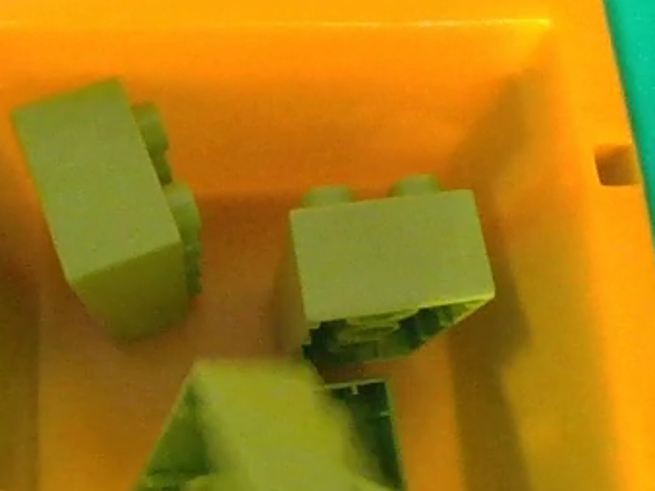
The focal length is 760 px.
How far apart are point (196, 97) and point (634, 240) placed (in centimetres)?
7.8

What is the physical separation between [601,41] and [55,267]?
0.412ft

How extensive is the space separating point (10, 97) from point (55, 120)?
0.42 inches

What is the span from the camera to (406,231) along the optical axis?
12.7cm

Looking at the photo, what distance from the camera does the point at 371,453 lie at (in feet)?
0.472

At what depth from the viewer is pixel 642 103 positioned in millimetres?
125

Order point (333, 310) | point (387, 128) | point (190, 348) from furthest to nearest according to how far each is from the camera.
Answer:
point (190, 348) > point (387, 128) > point (333, 310)

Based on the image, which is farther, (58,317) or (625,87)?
(58,317)

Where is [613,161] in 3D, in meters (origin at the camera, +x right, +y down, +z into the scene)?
(0.045, -0.013, 0.123)

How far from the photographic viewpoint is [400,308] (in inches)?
4.84

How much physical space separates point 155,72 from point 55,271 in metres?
0.069

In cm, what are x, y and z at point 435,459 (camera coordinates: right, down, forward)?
(2.5, 5.0, 18.0)

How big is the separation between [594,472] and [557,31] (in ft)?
0.233

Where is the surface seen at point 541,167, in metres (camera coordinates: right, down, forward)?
(0.037, -0.013, 0.133)

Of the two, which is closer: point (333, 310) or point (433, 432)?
point (333, 310)

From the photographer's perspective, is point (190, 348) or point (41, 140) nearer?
point (41, 140)

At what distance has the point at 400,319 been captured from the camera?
139 millimetres

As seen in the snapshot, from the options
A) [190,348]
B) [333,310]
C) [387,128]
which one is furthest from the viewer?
[190,348]

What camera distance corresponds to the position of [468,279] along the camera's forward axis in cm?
12.5

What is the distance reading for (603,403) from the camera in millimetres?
116

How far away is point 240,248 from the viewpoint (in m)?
0.187

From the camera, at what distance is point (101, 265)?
118 millimetres

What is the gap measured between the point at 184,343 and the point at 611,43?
11.1cm
